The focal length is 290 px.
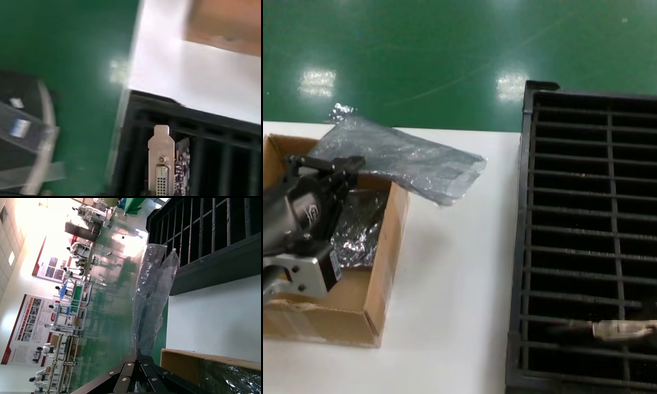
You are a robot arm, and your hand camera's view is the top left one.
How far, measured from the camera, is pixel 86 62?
4.287 feet

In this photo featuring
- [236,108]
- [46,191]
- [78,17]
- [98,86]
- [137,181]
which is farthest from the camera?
[78,17]

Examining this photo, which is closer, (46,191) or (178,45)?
(178,45)

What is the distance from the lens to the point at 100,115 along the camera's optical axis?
1.221 m

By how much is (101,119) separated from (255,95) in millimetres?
756

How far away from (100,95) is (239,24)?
82.1 cm

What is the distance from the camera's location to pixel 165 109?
1.254 feet

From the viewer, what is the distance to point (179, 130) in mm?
398

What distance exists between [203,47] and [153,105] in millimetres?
272

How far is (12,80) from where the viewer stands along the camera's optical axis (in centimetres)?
100.8

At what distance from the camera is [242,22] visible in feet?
1.649

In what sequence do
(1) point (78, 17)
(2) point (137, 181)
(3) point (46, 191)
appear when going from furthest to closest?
1. (1) point (78, 17)
2. (3) point (46, 191)
3. (2) point (137, 181)

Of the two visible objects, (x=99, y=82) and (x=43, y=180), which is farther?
(x=99, y=82)

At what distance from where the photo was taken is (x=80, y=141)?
1176 mm

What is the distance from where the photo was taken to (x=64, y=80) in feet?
4.161

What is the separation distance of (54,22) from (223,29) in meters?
1.017

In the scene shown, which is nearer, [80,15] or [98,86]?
[98,86]

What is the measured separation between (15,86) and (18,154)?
232mm

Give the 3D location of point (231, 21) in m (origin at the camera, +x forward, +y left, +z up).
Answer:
(0.507, -0.181, 0.136)

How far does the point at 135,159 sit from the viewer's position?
37.7 cm

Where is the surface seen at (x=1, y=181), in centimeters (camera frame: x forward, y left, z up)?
(89.4, 38.9, -25.2)

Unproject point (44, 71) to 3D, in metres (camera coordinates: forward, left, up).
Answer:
(1.277, 0.374, 0.116)
